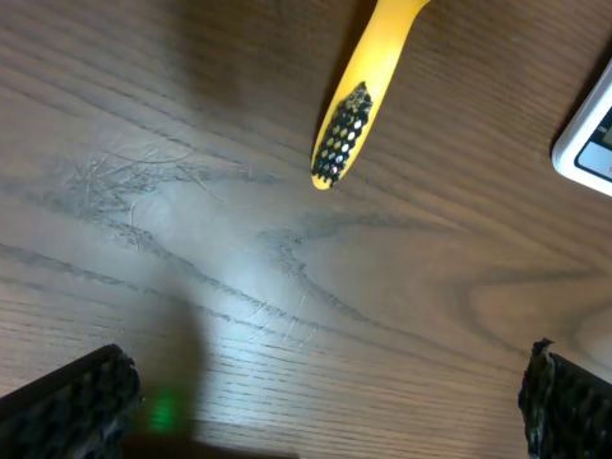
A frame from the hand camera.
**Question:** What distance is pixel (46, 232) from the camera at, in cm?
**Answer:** About 20 cm.

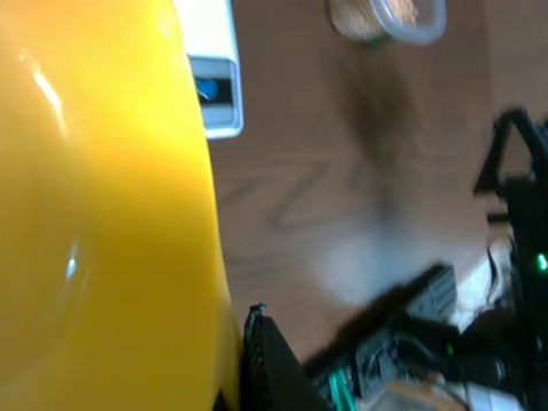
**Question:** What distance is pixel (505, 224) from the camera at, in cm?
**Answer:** About 35 cm.

